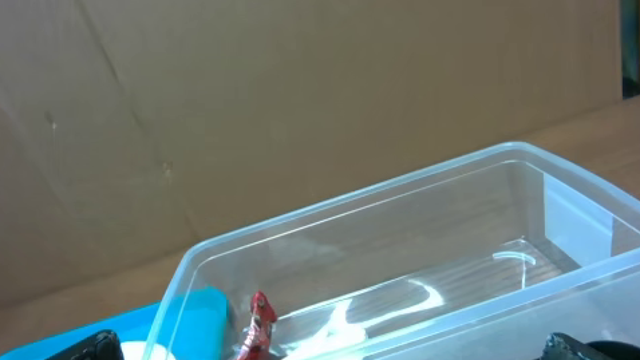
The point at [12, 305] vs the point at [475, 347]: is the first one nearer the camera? No.
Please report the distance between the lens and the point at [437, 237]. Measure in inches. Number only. 16.4
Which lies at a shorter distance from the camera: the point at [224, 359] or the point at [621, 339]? point at [621, 339]
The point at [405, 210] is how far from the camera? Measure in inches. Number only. 16.0
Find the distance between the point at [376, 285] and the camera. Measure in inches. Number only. 16.7
